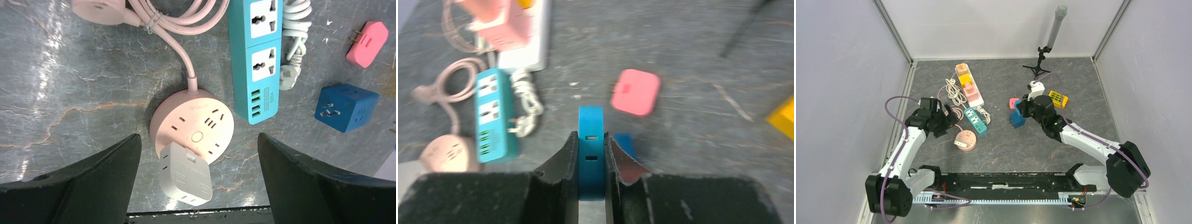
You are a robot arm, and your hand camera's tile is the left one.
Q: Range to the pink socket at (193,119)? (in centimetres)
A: 22.5 cm.
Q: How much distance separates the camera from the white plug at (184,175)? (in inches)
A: 7.9 in.
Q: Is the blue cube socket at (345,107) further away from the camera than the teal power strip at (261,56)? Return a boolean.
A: True
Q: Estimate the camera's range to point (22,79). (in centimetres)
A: 16.9 cm.
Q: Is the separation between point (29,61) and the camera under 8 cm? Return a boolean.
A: False
